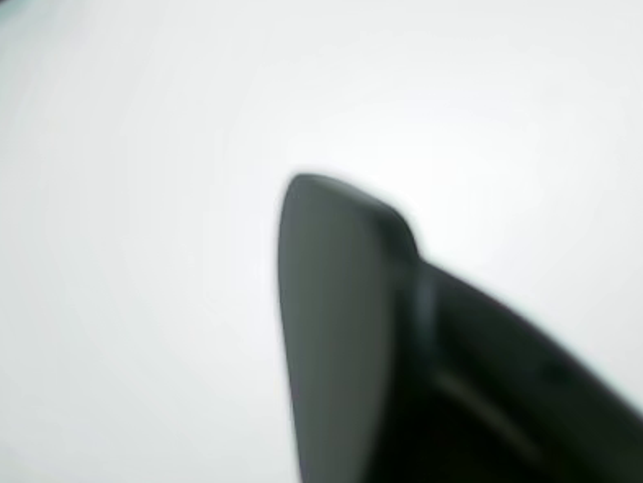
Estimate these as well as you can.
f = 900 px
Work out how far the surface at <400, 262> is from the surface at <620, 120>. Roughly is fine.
15 cm

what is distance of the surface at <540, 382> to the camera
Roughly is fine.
8 cm

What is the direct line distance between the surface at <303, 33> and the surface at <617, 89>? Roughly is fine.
8 cm

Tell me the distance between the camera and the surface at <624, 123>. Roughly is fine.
22 cm

